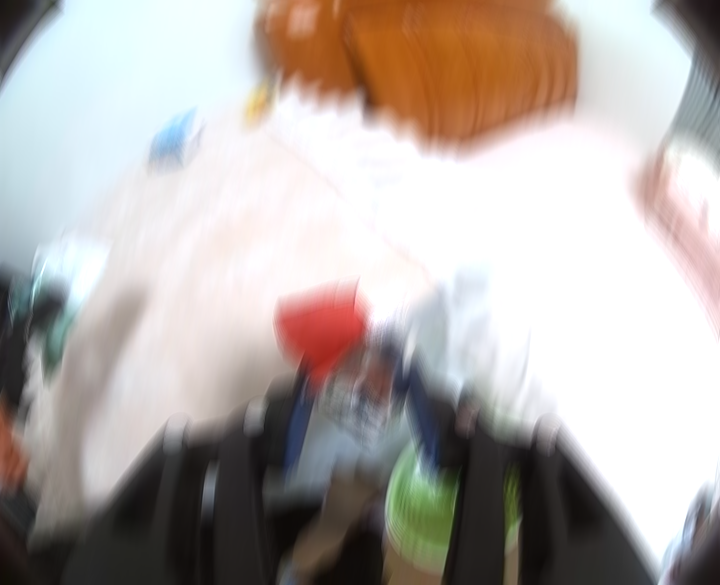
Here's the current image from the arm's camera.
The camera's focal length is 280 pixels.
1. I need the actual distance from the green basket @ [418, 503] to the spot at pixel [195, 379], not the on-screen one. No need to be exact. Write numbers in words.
Six hundred seven millimetres
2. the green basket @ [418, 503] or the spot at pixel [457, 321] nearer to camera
The spot at pixel [457, 321]
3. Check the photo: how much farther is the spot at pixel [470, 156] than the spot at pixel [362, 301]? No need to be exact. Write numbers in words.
Five hundred five millimetres
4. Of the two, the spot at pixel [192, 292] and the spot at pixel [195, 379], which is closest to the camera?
The spot at pixel [195, 379]
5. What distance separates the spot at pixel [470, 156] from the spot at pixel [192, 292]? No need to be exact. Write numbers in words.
Seven hundred eighty-three millimetres
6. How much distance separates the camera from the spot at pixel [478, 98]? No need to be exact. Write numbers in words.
Five hundred sixty-nine millimetres
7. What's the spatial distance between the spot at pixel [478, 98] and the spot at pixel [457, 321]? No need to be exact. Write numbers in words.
Seven hundred sixteen millimetres
